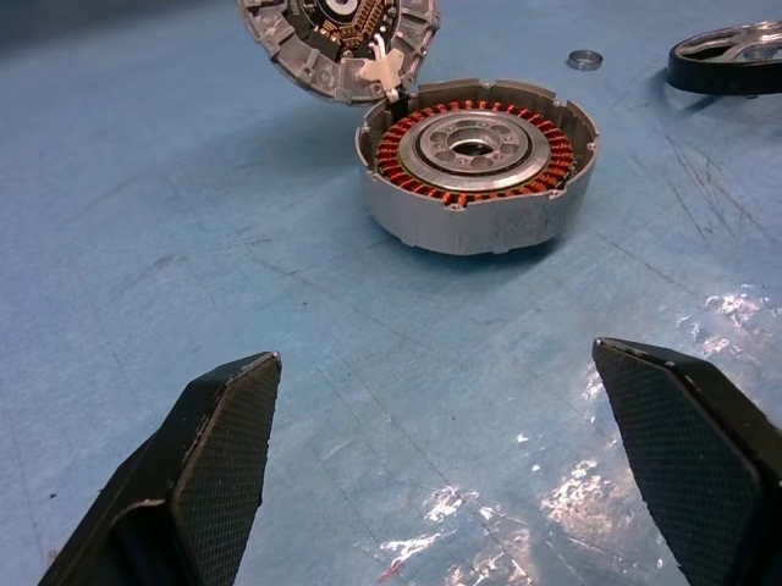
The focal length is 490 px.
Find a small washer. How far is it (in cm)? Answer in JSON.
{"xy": [584, 60], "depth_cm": 28.6}
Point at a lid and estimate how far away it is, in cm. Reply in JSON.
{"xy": [351, 51], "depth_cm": 20.1}
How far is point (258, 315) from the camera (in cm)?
17.4
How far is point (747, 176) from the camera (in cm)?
21.1
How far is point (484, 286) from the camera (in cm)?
17.7
